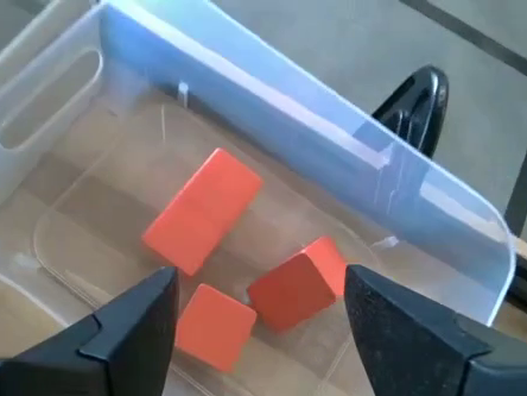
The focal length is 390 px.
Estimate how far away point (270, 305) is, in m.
0.195
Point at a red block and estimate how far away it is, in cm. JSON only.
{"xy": [217, 320], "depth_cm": 17.3}
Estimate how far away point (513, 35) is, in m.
1.500
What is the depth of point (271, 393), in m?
0.194
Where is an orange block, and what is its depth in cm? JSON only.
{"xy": [183, 236], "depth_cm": 18.0}
